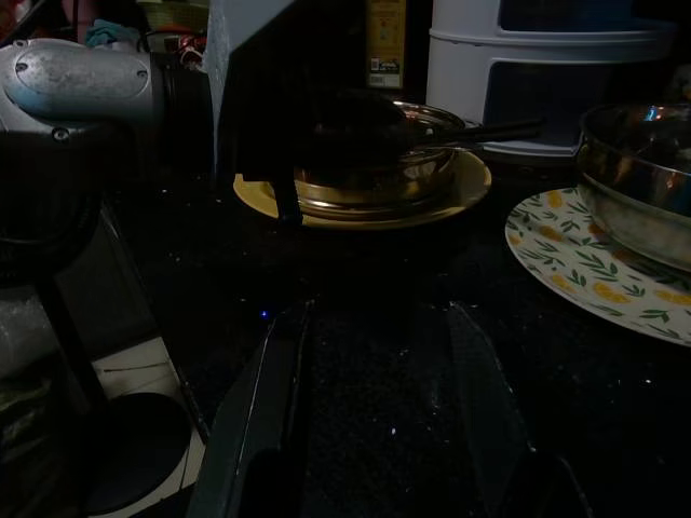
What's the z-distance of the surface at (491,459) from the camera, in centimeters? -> 7.6 centimeters.
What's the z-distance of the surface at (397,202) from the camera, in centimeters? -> 31.3 centimeters.
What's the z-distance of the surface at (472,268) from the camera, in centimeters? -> 27.2 centimeters.
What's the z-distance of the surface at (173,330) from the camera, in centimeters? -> 23.4 centimeters.
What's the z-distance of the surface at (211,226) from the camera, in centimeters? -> 32.9 centimeters.
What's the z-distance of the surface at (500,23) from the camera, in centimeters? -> 38.7 centimeters.
